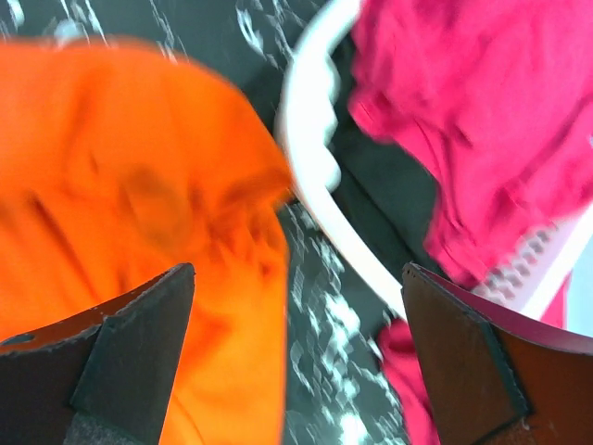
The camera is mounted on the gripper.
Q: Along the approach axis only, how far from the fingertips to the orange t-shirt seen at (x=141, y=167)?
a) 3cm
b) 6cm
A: a
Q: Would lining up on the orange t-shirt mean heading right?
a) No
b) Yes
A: a
